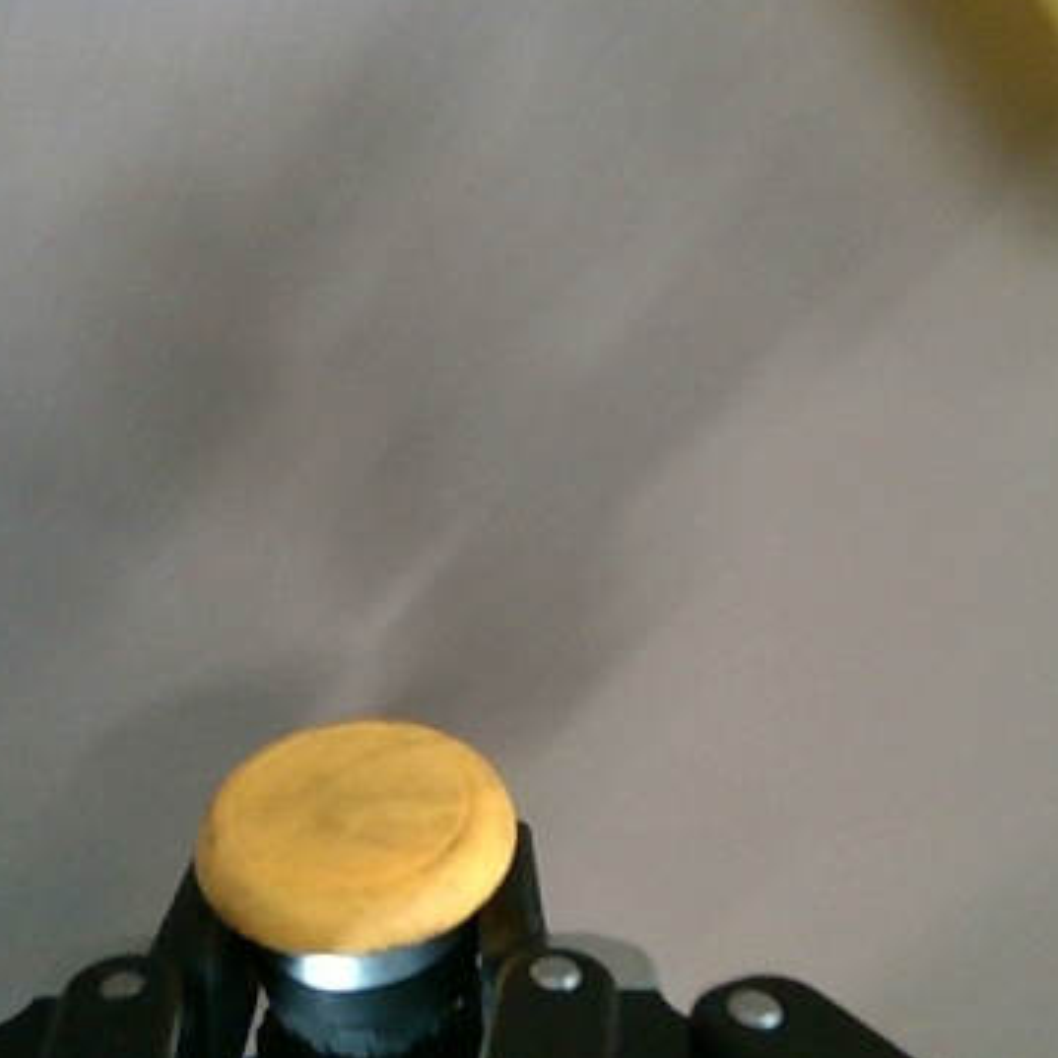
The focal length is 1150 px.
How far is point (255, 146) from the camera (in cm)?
16.3
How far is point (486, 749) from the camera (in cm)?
22.4
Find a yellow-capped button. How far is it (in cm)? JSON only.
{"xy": [359, 837], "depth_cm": 13.2}
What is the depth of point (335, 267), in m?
0.174
